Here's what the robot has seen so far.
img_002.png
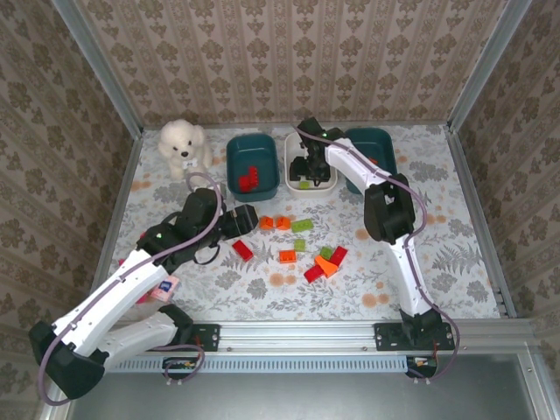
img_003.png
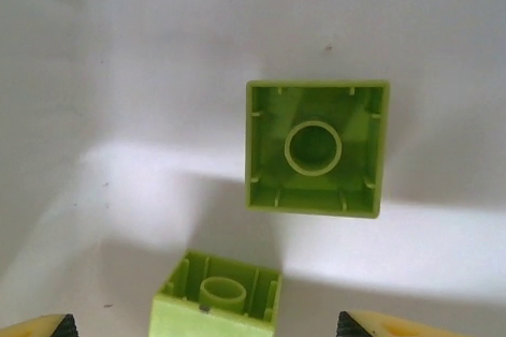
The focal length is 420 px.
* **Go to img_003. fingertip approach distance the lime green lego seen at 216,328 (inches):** 0.3
